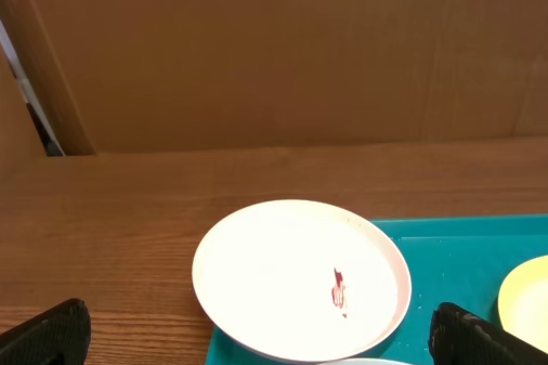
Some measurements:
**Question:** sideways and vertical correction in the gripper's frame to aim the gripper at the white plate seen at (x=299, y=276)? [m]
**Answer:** Right by 0.036 meters; down by 0.137 meters.

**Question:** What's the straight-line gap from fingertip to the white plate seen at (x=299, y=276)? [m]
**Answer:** Around 0.232 meters.

